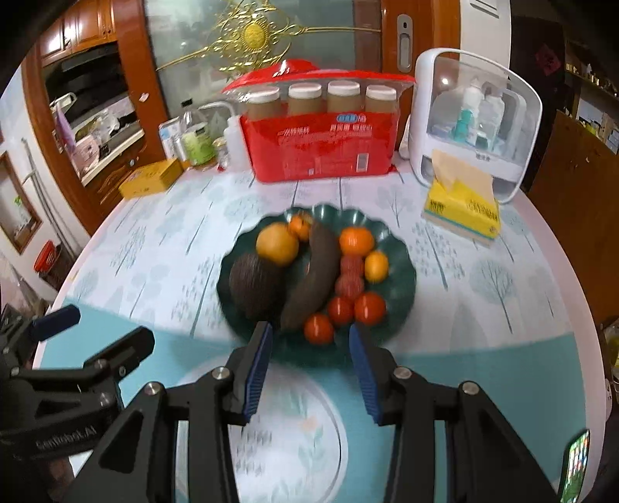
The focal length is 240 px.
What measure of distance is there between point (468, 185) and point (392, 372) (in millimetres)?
360

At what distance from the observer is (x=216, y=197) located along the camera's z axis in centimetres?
44.6

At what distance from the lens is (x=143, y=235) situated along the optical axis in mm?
396

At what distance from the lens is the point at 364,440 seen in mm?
178

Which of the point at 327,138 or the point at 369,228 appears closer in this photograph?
the point at 369,228

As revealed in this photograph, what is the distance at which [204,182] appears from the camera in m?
0.49

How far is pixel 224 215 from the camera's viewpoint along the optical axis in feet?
1.32

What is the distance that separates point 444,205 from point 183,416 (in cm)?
39.0

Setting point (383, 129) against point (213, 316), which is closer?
point (213, 316)

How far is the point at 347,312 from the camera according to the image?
0.24 metres

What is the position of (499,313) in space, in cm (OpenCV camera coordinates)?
(25.6, 6.4, 24.0)

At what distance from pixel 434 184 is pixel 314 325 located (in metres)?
0.30

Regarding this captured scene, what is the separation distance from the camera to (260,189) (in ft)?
1.46

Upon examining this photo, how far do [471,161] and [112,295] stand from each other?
0.68 metres

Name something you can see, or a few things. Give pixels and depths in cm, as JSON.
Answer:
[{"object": "worktop", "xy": [483, 308], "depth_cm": 24.9}, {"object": "dark avocado", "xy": [253, 282], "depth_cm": 23.7}, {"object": "green plate", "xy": [402, 271], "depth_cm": 27.0}, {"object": "white storage box", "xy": [476, 123], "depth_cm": 32.0}, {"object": "yellow tissue pack", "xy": [462, 206], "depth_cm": 30.2}, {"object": "big yellow-orange fruit", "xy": [277, 243], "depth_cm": 28.2}]

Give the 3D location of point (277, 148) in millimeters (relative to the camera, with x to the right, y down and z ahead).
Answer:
(-57, -208, 378)

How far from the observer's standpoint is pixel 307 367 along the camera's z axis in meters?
0.23

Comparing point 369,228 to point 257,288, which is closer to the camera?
point 257,288
